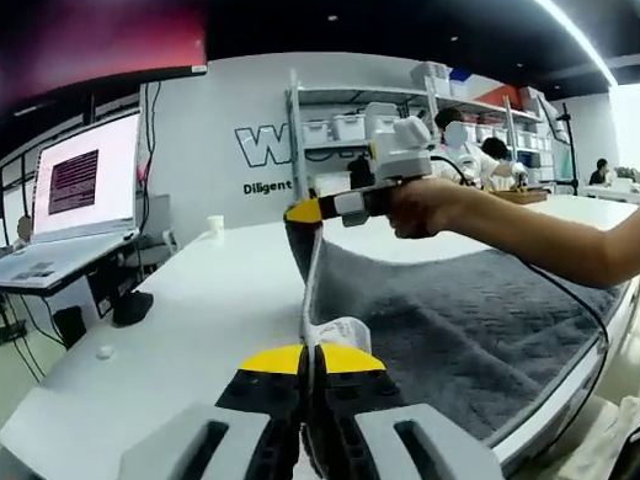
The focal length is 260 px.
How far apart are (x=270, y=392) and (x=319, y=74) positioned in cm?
331.9

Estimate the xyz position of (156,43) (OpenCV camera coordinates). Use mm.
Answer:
(-313, -381, 321)

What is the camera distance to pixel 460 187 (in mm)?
253

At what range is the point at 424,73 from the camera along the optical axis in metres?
2.48

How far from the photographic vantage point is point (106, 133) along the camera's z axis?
36.3 cm

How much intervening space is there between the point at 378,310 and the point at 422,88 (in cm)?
321.1

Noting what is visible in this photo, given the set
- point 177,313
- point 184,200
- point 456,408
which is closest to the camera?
point 456,408

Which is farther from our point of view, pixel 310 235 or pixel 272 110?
pixel 272 110

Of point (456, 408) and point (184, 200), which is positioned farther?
point (184, 200)

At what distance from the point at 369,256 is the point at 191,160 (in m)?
2.53

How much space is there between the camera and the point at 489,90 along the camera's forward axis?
3246 mm

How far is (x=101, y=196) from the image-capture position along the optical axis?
1.179ft

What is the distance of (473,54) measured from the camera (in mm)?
2570

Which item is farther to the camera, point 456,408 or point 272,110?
point 272,110

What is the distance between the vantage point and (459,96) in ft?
8.29

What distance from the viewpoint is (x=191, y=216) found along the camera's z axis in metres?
2.52

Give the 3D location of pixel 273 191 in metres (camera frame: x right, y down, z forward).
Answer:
(-0.517, -0.545, 2.860)

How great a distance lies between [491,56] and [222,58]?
150.36 inches

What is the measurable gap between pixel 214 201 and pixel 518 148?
4194 millimetres

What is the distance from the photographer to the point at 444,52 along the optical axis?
2.62m

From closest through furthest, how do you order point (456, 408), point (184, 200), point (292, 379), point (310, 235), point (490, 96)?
point (292, 379)
point (456, 408)
point (310, 235)
point (184, 200)
point (490, 96)

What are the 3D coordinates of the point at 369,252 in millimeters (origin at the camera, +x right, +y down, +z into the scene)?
(114, 30, 591)

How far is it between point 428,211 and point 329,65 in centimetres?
320.0
